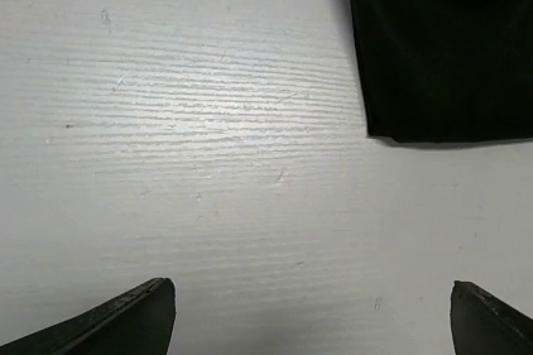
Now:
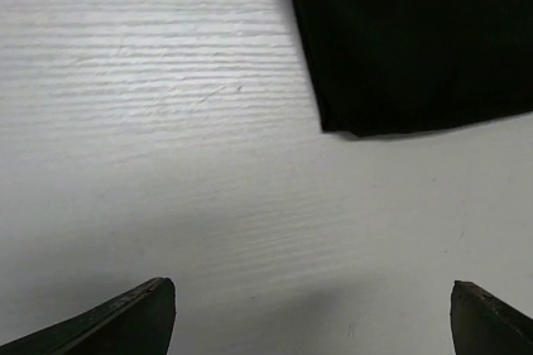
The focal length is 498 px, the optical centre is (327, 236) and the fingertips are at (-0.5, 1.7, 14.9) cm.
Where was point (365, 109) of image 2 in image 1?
[405, 119]
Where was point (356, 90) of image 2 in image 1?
[398, 104]
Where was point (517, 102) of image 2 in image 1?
[527, 128]
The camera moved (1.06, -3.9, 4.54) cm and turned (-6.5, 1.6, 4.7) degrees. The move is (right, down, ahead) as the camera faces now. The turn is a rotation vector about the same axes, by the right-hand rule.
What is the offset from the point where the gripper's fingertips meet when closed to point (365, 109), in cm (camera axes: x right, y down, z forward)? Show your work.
In image 1: (405, 119)
Lens distortion: small
With the camera's turn undone = (405, 119) rotated by (6.5, -1.6, -4.7) degrees = (381, 52)
Parallax in y = 52 - 109 = -57 px
Pixels from centre = 52 - 236 = -184 px
Depth = (focal length * move down - pixels from centre * move ahead) / parallax = (498 * (-3.9) - (-184) * 4.54) / (-57) = (-1942.2 - (-835.36)) / (-57) = -1106.84 / (-57) = 19.4 cm
Right of the camera = (x - centre x) * depth / focal length = (365 - 327) * 19.4 / 498 = 1.5 cm
Down from the camera = (y - centre y) * depth / focal length = (109 - 236) * 19.4 / 498 = -4.9 cm
From the fingertips = (right, down, depth) - fingertips = (1.5, -4.9, 19.4) - (-0.5, 1.7, 14.9) = (2.0, -6.6, 4.5) cm
Would closing now pinch that exact spot? no
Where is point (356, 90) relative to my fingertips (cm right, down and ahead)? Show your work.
In image 1: (398, 104)
Lens distortion: small
With the camera's turn undone = (398, 104) rotated by (6.5, -1.6, -4.7) degrees = (373, 37)
Parallax in y = 37 - 90 = -53 px
Pixels from centre = 37 - 236 = -199 px
Depth = (focal length * move down - pixels from centre * move ahead) / parallax = (498 * (-3.9) - (-199) * 4.54) / (-53) = (-1942.2 - (-903.46)) / (-53) = -1038.74 / (-53) = 19.6 cm
Right of the camera = (x - centre x) * depth / focal length = (356 - 327) * 19.6 / 498 = 1.1 cm
Down from the camera = (y - centre y) * depth / focal length = (90 - 236) * 19.6 / 498 = -5.7 cm
From the fingertips = (right, down, depth) - fingertips = (1.1, -5.7, 19.6) - (-0.5, 1.7, 14.9) = (1.6, -7.4, 4.7) cm
Would closing now pinch that exact spot? no
